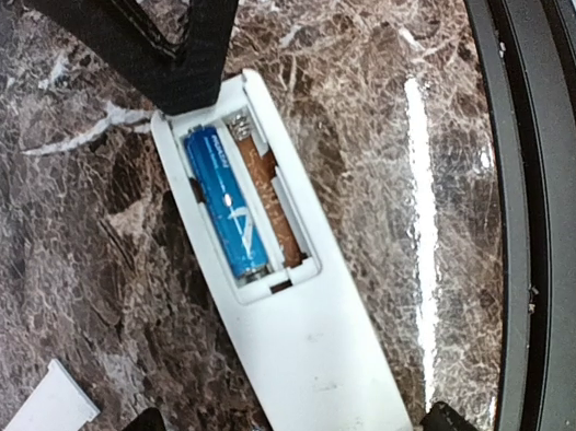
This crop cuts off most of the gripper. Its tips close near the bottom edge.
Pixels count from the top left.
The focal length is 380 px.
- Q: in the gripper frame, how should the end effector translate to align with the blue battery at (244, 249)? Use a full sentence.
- 1.4 cm to the left and 4.3 cm up should do it.
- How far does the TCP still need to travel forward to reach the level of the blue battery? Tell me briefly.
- Looks like 2.3 cm.
